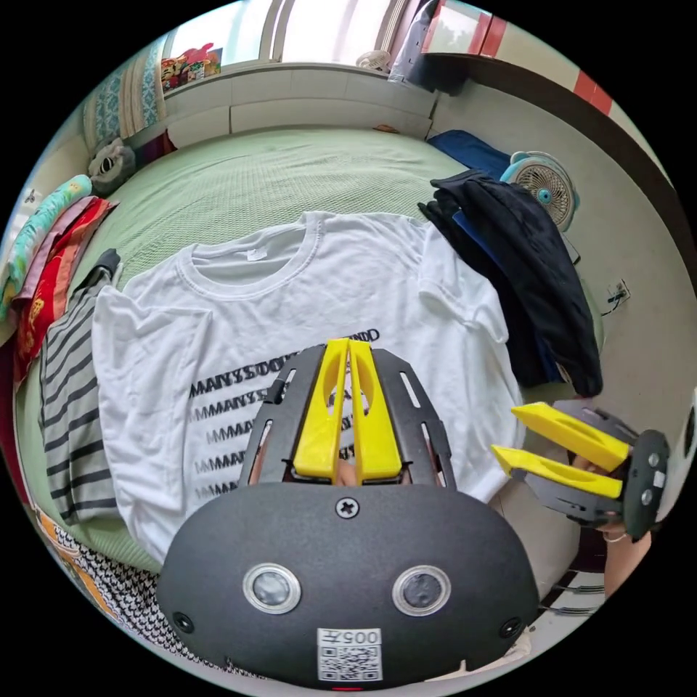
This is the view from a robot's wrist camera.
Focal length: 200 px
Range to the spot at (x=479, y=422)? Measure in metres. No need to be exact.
0.20 m.
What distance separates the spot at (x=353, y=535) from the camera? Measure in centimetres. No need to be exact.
4 cm.
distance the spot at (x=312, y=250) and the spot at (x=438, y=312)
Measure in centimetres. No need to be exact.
19 cm.
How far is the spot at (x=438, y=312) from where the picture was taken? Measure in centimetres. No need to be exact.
25 cm.
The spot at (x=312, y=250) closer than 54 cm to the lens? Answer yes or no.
Yes.
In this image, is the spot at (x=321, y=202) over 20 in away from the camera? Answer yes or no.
No.
